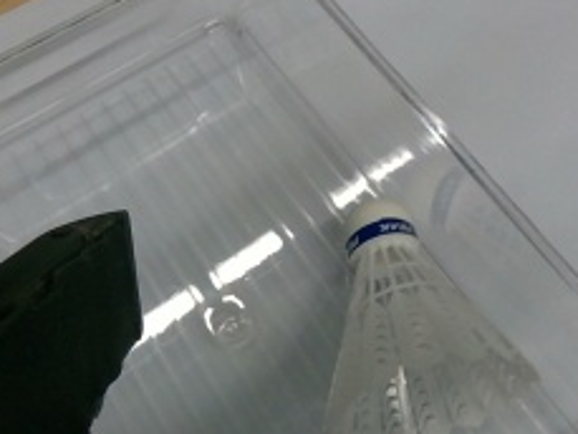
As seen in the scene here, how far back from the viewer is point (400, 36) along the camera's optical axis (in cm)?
24.7

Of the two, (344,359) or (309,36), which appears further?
(309,36)

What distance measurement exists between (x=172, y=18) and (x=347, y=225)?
0.131 m

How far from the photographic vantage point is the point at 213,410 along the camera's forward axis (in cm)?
19.9

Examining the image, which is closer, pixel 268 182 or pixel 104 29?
pixel 268 182

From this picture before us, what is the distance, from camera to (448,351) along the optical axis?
19.2 centimetres

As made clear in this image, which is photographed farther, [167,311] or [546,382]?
[167,311]

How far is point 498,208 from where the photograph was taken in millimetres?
213

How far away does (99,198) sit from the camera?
0.233m

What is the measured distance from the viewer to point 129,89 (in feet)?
0.820

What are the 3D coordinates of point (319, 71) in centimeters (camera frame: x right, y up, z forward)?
(1.4, 6.5, 24.4)

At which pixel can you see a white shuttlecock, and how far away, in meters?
(407, 341), 0.192 meters

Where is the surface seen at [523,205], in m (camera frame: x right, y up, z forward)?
(0.095, 0.005, 0.212)

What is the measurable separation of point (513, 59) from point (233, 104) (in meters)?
0.127

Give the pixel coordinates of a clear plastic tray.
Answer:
(76, 124)

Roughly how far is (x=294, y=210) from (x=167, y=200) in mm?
51

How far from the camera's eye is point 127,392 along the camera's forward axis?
0.204 m

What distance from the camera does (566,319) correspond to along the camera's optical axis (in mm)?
194

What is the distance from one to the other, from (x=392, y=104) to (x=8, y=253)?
0.545ft
